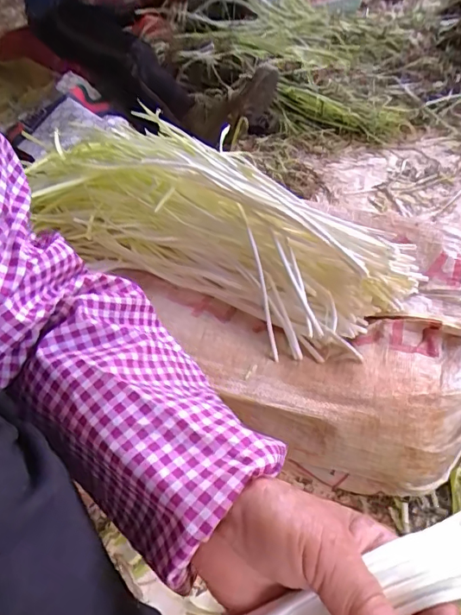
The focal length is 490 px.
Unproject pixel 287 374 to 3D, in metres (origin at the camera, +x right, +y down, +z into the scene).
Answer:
(0.057, 0.067, 0.486)

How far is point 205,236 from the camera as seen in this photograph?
57.5cm

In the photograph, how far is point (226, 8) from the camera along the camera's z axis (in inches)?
50.29

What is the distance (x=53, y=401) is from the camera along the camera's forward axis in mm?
268

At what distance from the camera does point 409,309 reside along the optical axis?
0.551 meters

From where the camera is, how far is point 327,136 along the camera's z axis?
44.47 inches

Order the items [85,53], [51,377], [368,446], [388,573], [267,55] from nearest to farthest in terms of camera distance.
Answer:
[388,573], [51,377], [368,446], [267,55], [85,53]

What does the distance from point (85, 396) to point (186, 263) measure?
356 millimetres

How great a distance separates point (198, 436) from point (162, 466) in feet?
0.076

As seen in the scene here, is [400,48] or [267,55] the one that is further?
[400,48]

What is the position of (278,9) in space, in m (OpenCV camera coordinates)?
(0.129, -0.801, 1.308)

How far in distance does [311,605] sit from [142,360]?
0.152 metres

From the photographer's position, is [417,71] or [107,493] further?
[417,71]

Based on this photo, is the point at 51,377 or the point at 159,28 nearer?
the point at 51,377

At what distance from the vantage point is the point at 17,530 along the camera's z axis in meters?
0.147

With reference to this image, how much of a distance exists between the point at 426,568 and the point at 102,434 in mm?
161

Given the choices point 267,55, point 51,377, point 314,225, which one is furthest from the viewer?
point 267,55

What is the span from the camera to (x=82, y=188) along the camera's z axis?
24.67 inches

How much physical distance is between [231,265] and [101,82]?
91.8 cm

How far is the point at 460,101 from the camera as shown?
43.53 inches

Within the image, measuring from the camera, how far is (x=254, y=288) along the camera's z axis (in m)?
0.547

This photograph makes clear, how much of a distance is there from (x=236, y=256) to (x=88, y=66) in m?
0.965

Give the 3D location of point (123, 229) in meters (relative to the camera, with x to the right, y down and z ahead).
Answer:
(-0.134, -0.098, 0.613)
